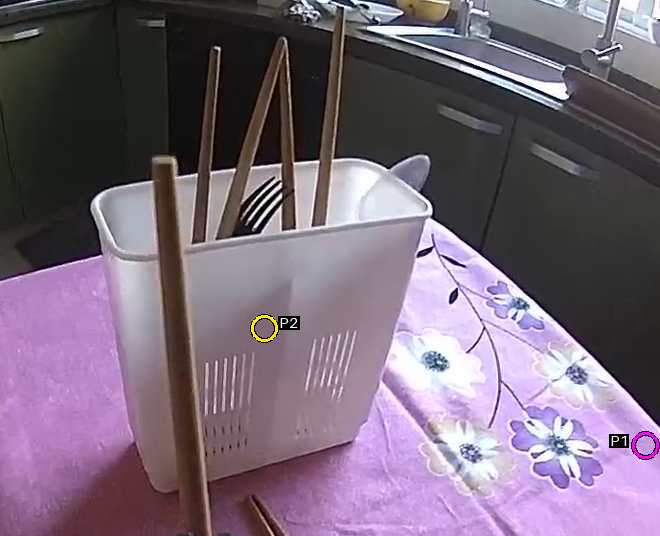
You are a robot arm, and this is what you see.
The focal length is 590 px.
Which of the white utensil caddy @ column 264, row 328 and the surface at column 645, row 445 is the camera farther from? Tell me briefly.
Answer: The surface at column 645, row 445 is further away.
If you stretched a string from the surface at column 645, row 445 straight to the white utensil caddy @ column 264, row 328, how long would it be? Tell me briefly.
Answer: I'd say 32.3 cm.
